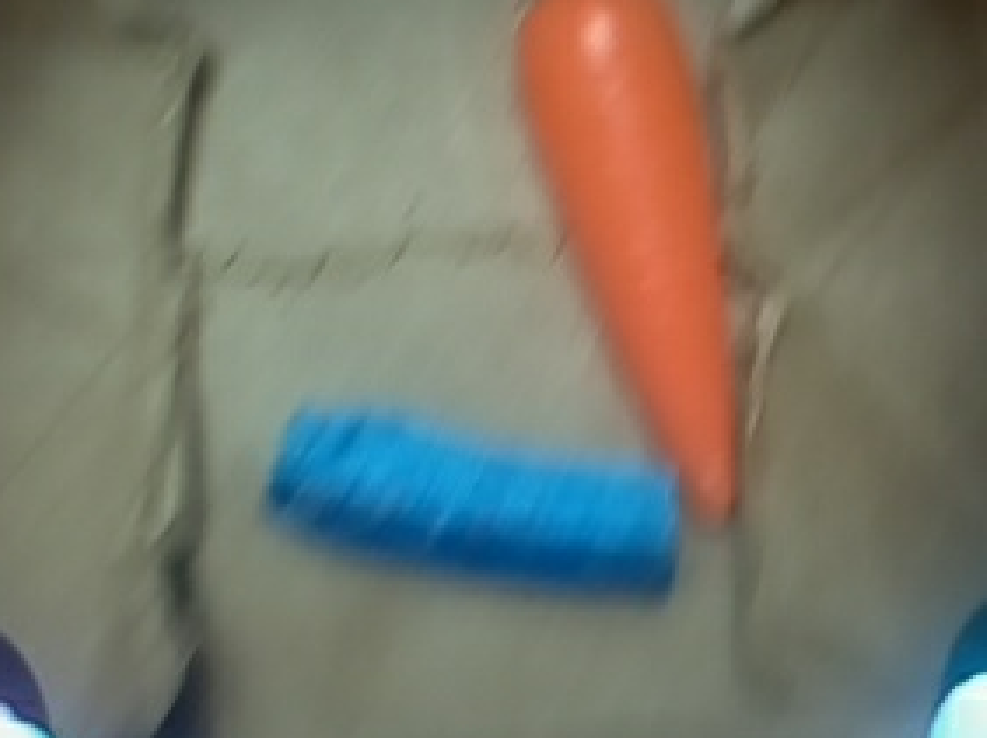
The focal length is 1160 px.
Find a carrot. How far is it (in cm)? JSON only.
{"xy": [617, 113], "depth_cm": 19.2}
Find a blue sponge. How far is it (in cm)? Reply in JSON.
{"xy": [383, 480], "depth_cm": 18.8}
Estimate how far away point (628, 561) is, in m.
0.196
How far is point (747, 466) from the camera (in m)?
0.206
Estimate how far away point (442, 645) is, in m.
0.210
